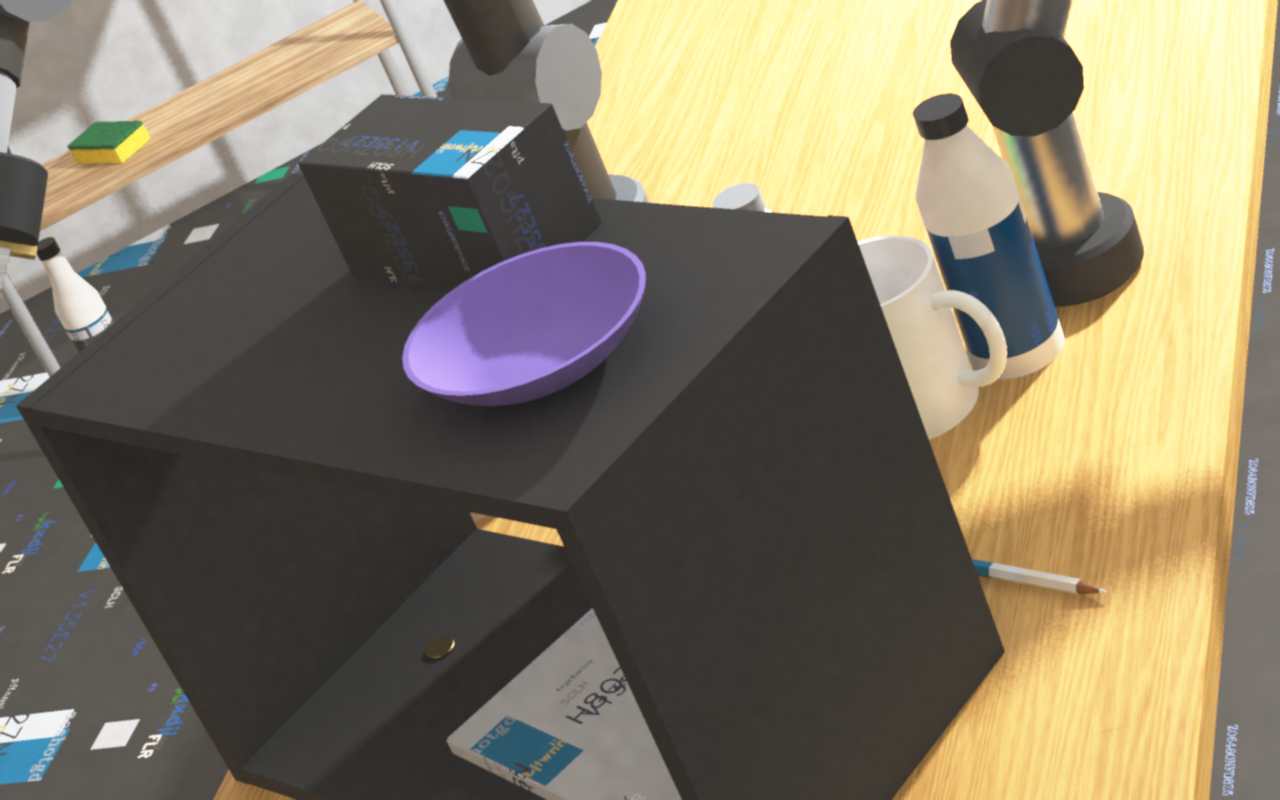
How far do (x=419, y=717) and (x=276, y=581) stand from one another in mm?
116

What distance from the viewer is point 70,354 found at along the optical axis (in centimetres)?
355.8

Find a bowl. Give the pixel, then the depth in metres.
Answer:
(527, 325), 1.209 metres

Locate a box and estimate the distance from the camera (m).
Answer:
[447, 187], 1.221 m

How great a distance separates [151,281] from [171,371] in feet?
7.881

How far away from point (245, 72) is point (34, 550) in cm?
68.6

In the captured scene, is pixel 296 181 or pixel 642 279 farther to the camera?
pixel 296 181

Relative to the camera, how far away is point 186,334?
1.339m

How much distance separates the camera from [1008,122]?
1511mm

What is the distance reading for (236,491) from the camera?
1441 mm

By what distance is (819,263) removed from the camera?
3.877 feet

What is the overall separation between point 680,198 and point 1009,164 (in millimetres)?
379

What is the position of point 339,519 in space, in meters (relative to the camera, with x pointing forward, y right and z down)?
(1.501, -0.177, 0.070)

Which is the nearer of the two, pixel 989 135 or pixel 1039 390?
pixel 1039 390

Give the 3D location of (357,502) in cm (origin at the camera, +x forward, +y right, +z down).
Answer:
(151.0, -16.7, 6.1)

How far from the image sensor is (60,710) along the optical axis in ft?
9.254

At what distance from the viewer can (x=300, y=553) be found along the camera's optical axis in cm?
148.1

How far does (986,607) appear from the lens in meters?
1.316

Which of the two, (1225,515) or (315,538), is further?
(315,538)
